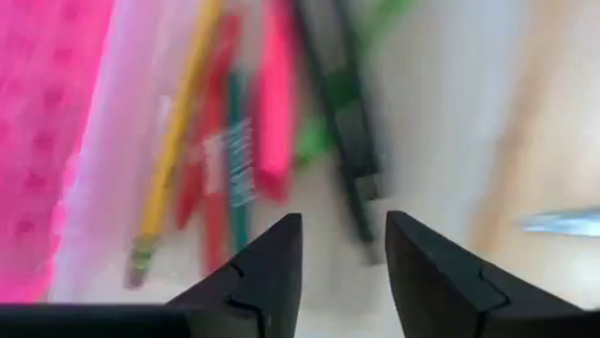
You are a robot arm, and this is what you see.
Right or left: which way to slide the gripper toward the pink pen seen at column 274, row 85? Left
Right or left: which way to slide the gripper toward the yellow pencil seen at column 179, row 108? Left
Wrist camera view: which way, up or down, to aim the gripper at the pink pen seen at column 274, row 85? Up
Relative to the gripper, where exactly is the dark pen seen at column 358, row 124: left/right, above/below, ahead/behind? 0.3 inches to the right; 0.7 inches up; 1.9 inches forward
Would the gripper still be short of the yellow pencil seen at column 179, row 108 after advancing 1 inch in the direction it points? Yes
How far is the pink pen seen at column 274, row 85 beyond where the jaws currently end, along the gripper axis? 2.2 inches
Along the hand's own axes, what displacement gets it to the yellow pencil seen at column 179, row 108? 2.3 inches to the left; 0.9 inches up; 2.0 inches forward
